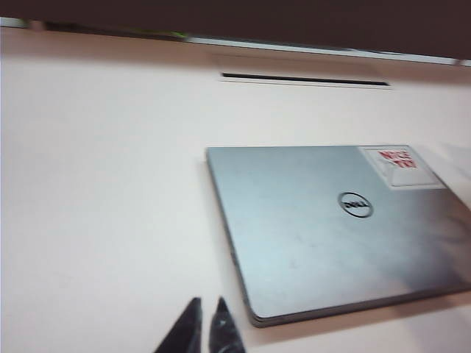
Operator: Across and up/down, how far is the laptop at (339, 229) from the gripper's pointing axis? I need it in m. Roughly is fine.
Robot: The gripper should go 0.12 metres right and 0.15 metres down.
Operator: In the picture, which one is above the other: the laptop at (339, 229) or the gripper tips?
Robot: In the picture, the laptop at (339, 229) is above the gripper tips.
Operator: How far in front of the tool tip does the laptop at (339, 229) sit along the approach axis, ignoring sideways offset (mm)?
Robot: 233 millimetres ahead.
